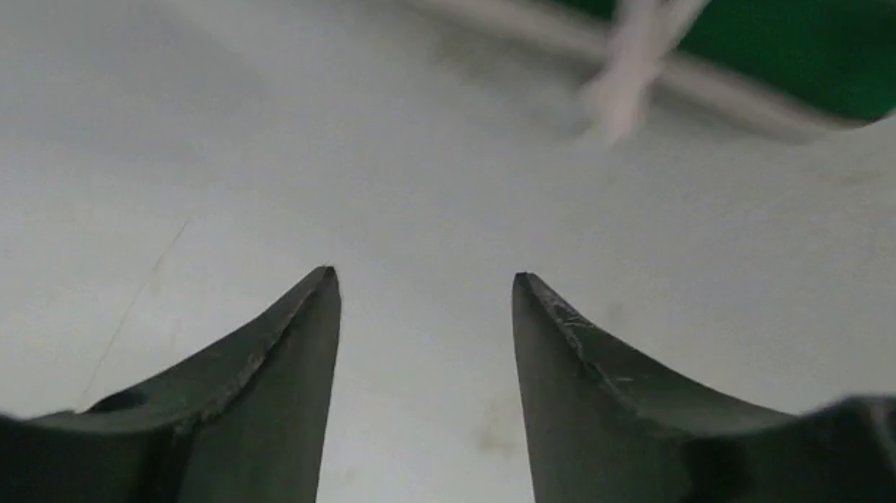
Operator check: the sneaker left or right of TCP?
a: right
b: left
Answer: a
Tell me the along-axis distance from the gripper's tips to the sneaker.
a: 8.4 centimetres
b: 4.0 centimetres
Answer: a
